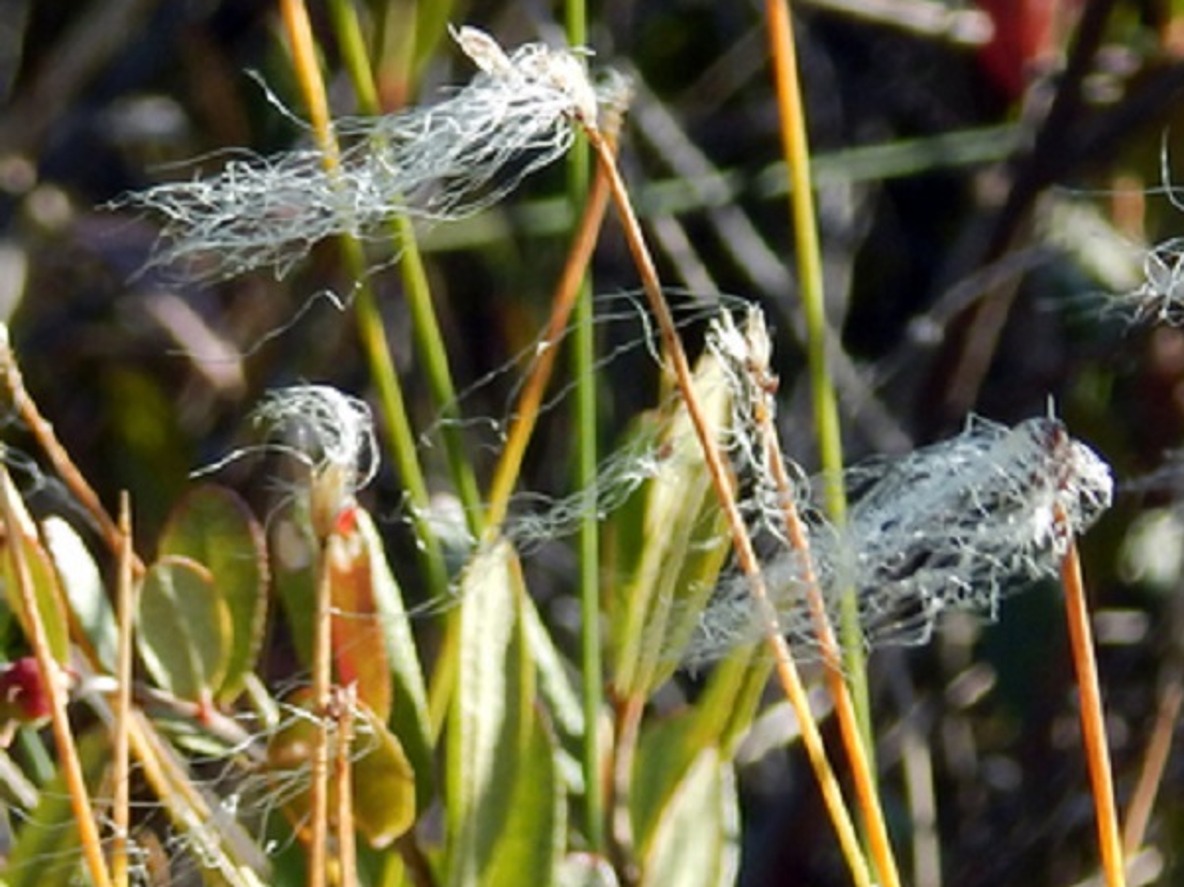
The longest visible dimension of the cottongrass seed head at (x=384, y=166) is 2.5cm.
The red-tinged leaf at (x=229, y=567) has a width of 0.6cm.
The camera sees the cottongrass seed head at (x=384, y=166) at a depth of 18.6cm.
